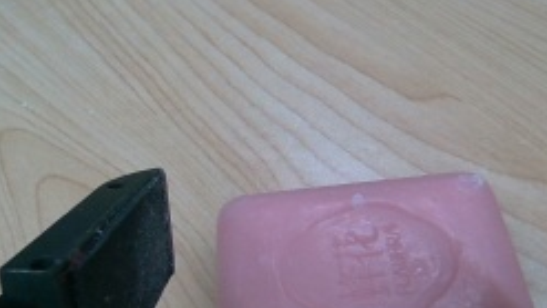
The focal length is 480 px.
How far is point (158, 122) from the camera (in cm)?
17.7
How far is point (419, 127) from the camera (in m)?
0.175
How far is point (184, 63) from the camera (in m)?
0.192
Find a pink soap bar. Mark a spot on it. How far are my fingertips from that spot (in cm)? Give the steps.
Where the fingertips would meet: pixel (362, 214), depth ≈ 11.2 cm
Pink soap bar: pixel (375, 300), depth ≈ 11.3 cm
Forward = object depth − fingertip depth = 11.3 − 11.2 = 0.1 cm
Right of the fingertips ≈ 0.3 cm
Down from the fingertips ≈ 2.0 cm
Distance = √(forward² + right² + down²) = √(0.1² + 0.3² + 2.0²) = 2.0 cm
